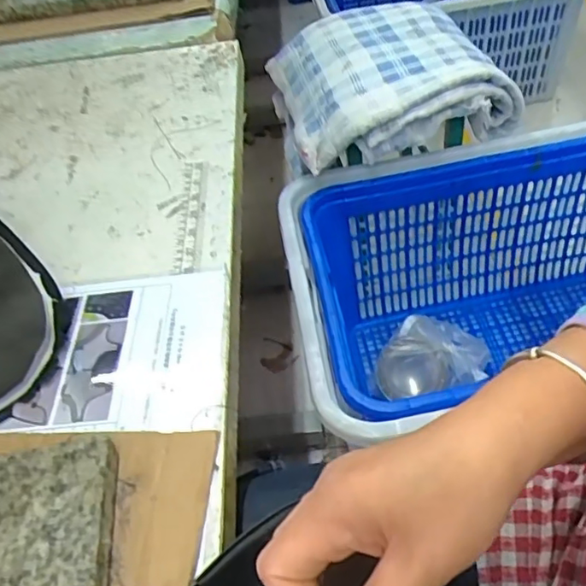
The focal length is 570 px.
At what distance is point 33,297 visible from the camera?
0.47 metres

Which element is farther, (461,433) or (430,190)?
(430,190)

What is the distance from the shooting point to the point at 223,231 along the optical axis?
1.754 feet

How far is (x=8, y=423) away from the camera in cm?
42.4

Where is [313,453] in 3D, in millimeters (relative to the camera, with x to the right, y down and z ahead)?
(44, 328, 1167)

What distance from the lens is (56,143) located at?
2.199 ft

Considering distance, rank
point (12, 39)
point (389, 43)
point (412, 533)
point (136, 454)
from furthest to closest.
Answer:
point (389, 43) → point (12, 39) → point (136, 454) → point (412, 533)

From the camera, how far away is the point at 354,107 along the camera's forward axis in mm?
1027

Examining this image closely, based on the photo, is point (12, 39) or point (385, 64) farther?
point (385, 64)

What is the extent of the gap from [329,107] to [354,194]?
17.1 cm

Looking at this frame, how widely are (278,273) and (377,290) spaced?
0.28m

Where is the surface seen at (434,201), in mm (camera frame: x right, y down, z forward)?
(291, -189, 1155)

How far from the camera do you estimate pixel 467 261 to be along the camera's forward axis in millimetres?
1283

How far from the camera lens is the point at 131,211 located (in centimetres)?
57.2

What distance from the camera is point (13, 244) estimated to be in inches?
19.38

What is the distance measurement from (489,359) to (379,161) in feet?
1.60

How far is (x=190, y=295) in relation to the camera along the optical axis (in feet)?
1.60

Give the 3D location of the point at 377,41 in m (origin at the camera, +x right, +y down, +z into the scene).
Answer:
(0.176, -0.518, 1.164)

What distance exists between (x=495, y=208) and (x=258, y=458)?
0.72m

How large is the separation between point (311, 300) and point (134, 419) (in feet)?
1.80

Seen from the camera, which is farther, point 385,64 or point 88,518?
point 385,64

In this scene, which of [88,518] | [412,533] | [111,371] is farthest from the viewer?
[111,371]

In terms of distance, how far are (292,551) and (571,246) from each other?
1.25 m
